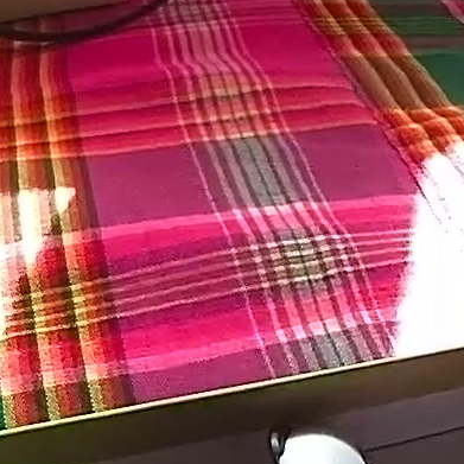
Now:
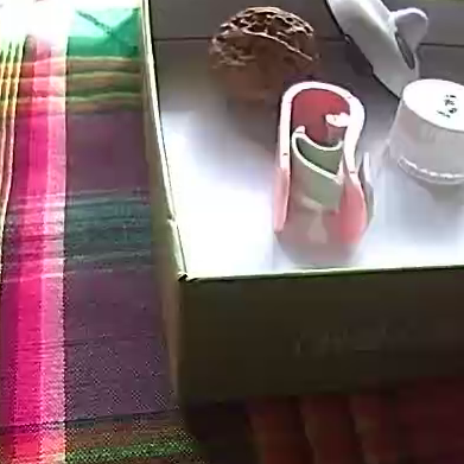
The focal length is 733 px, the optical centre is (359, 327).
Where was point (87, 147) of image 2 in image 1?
out of view
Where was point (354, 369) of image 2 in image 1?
out of view
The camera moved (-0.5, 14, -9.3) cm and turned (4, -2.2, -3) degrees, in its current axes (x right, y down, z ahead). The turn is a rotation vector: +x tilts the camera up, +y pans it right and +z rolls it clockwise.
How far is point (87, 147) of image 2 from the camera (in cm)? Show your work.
Same point in image 1: out of view, so can't triangulate
Estimated depth ≈ 18.7 cm
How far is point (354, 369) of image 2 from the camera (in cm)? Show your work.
Same point in image 1: out of view, so can't triangulate
Estimated depth ≈ 14.4 cm
